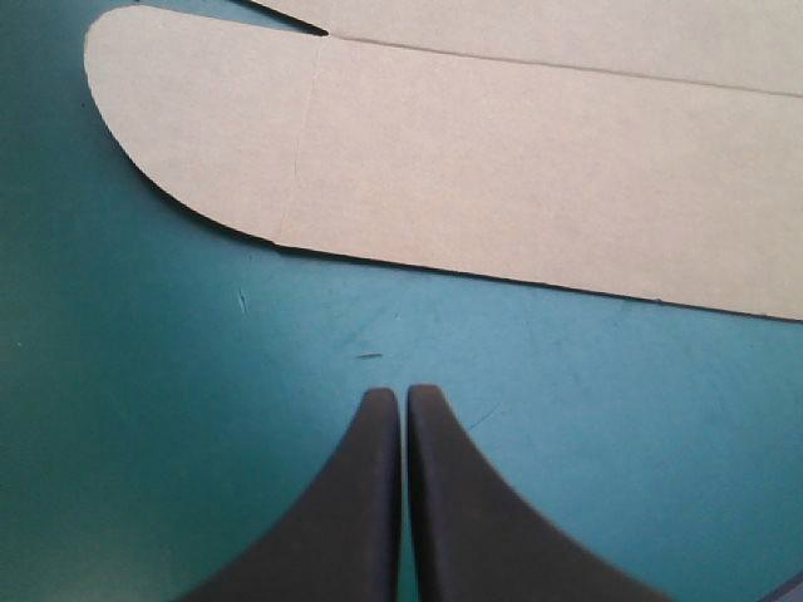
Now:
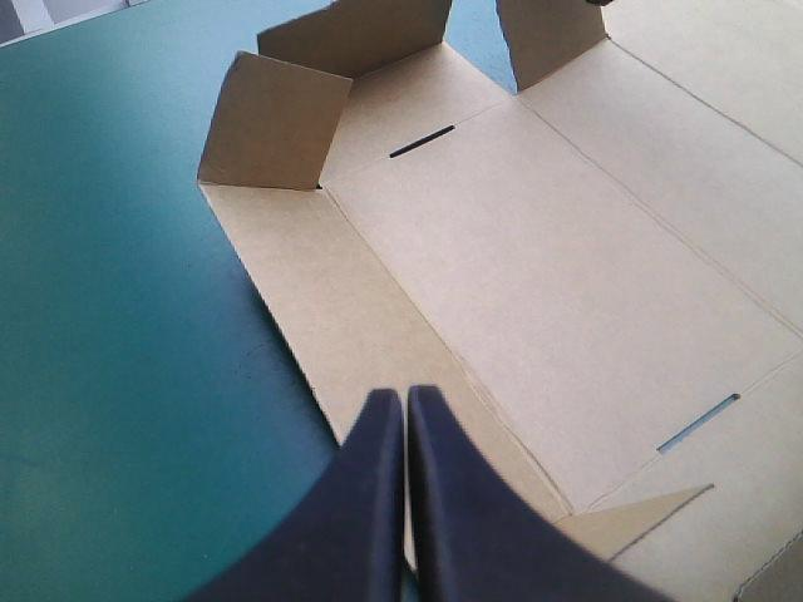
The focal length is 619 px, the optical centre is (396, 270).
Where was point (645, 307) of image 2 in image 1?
[665, 30]
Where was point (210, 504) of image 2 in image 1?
[27, 277]
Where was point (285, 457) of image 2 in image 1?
[141, 215]
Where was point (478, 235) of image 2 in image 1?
out of view
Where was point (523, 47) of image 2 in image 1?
out of view
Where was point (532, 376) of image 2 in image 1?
[503, 118]
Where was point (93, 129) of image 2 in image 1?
out of view
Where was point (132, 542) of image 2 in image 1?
out of view
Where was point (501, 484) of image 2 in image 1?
on the gripper
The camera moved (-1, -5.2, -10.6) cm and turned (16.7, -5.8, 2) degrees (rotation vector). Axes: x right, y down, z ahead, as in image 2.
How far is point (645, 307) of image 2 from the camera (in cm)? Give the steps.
In image 1: (665, 30)
Lens distortion: small
Without the rotation = (665, 30) rotated by (-16.7, 5.8, -2) degrees = (716, 205)
Parallax in y = 205 - 307 = -102 px
Pixels from centre = 205 - 270 = -65 px
Depth = (focal length * move down - pixels from centre * move ahead) / parallax = (619 * (-5.2) - (-65) * (-10.6)) / (-102) = (-3218.8 - 689) / (-102) = -3907.8 / (-102) = 38.3 cm
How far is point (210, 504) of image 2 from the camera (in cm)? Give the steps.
In image 1: (27, 277)
Lens distortion: small
Without the rotation = (27, 277) rotated by (-16.7, 5.8, -2) degrees = (96, 470)
Parallax in x = 96 - 210 = -114 px
Pixels from centre = 96 - 396 = -300 px
Depth = (focal length * move right - pixels from centre * move ahead) / parallax = (619 * (-1) - (-300) * (-10.6)) / (-114) = (-619 - 3180) / (-114) = -3799 / (-114) = 33.3 cm
